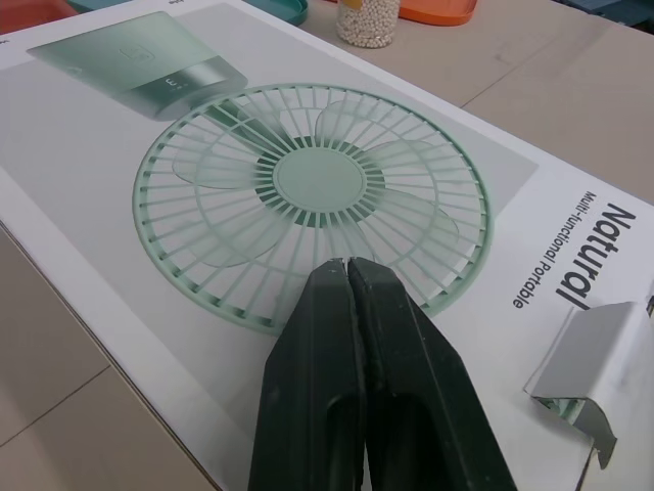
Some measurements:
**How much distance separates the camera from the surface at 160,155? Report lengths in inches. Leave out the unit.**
5.1

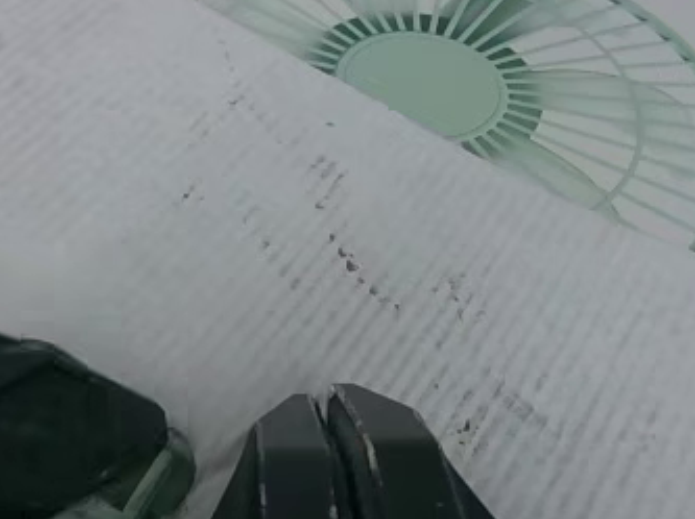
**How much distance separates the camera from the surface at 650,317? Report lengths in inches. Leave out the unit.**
4.7

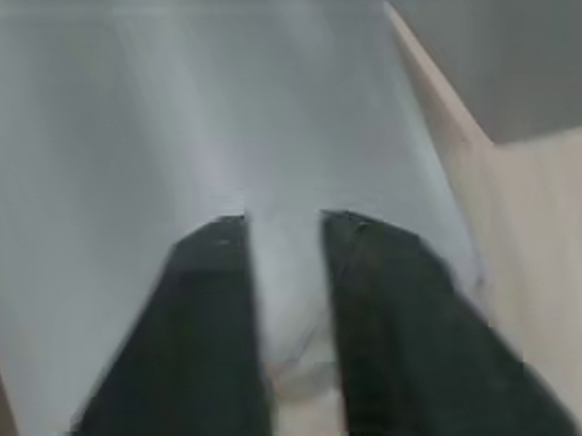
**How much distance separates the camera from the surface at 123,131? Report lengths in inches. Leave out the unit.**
7.1

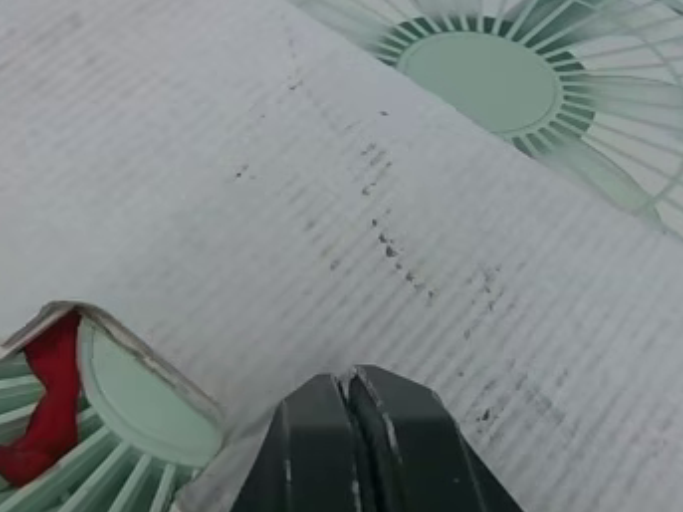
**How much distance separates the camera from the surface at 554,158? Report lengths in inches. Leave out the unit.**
5.4

